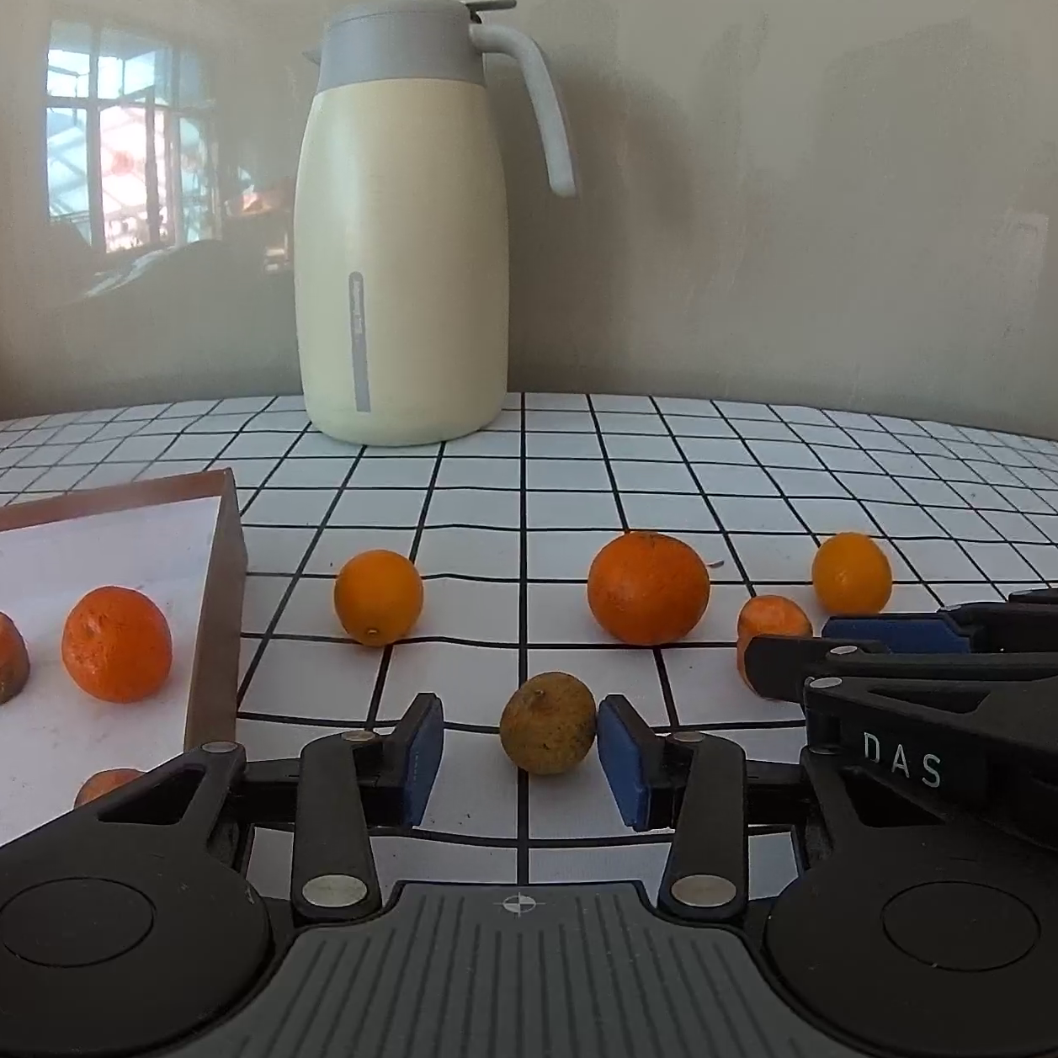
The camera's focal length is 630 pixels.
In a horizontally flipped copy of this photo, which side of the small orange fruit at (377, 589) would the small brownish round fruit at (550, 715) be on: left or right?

left

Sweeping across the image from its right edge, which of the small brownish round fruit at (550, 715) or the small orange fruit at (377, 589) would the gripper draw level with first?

the small brownish round fruit

